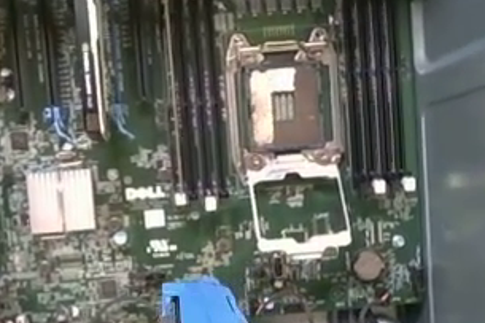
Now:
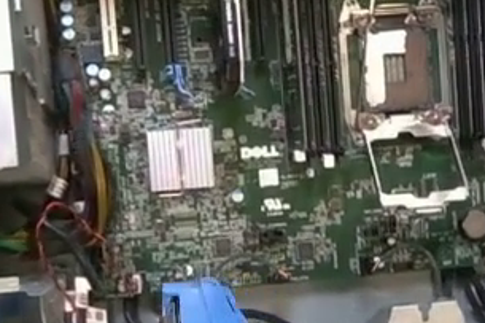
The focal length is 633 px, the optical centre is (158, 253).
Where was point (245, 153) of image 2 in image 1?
[130, 194]
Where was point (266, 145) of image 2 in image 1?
[151, 186]
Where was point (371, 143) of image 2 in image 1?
[255, 186]
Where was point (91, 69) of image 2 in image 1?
out of view
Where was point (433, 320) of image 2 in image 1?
out of view
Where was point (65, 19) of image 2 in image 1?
out of view
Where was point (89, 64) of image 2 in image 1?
out of view
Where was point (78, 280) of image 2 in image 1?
out of view
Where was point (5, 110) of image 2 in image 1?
out of view
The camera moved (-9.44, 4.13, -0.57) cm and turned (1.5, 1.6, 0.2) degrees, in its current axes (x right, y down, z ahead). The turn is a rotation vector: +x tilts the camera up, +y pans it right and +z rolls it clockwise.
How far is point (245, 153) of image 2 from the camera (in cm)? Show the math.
In image 1: (130, 194)
Lens distortion: small
Corrected for the turn = (130, 194) rotated by (-1.5, -1.6, -0.2) degrees = (112, 211)
Disparity in x = 112 − 245 = -133 px
Pixels from centre = 112 − 158 = -46 px
Depth = (focal length × move right − pixels from centre × move ahead) ÷ disparity = (633 × (-9.44) − (-46) × (-0.57)) ÷ (-133) = (-5975.52 − 26.22) ÷ (-133) = -6001.74 ÷ (-133) = 45.1 cm
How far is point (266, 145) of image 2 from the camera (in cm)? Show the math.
In image 1: (151, 186)
Lens distortion: small
Corrected for the turn = (151, 186) rotated by (-1.5, -1.6, -0.2) degrees = (133, 203)
Disparity in x = 133 − 266 = -133 px
Pixels from centre = 133 − 158 = -25 px
Depth = (focal length × move right − pixels from centre × move ahead) ÷ disparity = (633 × (-9.44) − (-25) × (-0.57)) ÷ (-133) = (-5975.52 − 14.25) ÷ (-133) = -5989.77 ÷ (-133) = 45.0 cm
